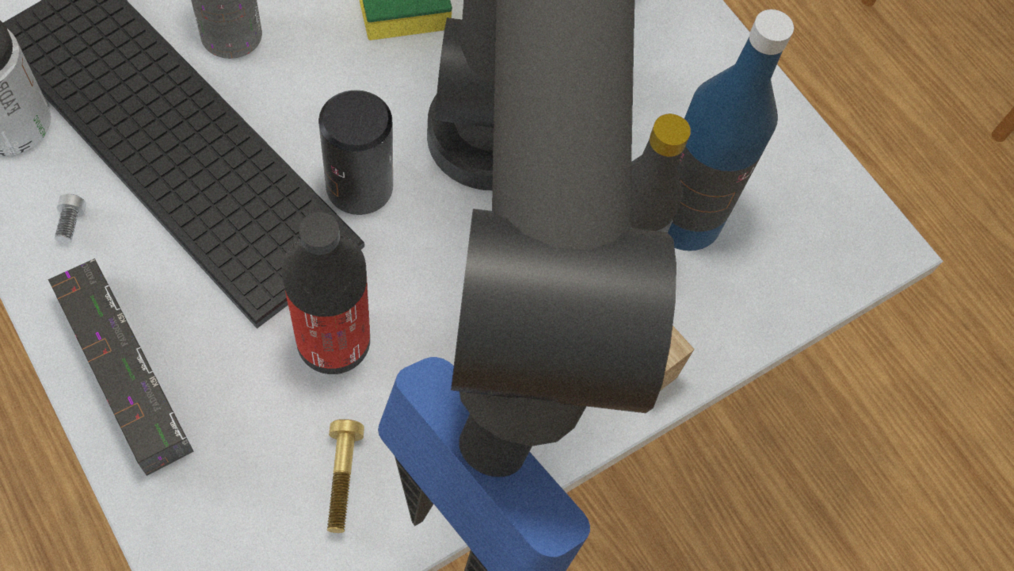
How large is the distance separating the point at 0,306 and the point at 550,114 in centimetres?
154.4

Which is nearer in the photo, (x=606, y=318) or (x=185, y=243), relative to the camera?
(x=606, y=318)

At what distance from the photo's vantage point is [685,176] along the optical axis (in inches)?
40.07

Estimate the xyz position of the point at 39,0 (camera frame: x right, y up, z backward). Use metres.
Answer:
(-0.491, 0.299, -1.184)

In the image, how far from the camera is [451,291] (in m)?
1.078

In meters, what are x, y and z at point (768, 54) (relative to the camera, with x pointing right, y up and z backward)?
(0.203, 0.179, -0.875)

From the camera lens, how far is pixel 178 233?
3.491 ft

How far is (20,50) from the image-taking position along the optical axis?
1029mm

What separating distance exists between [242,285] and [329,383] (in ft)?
0.403

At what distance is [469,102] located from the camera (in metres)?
1.026

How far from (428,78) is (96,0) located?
13.91 inches

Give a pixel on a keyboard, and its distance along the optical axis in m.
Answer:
(173, 143), 1.103 m

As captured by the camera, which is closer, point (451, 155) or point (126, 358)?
point (126, 358)

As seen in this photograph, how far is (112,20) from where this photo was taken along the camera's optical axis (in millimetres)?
1164

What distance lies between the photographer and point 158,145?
3.620 feet

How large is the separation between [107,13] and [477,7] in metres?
0.450

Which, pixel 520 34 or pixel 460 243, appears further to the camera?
pixel 460 243

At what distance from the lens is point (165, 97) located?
1125 millimetres
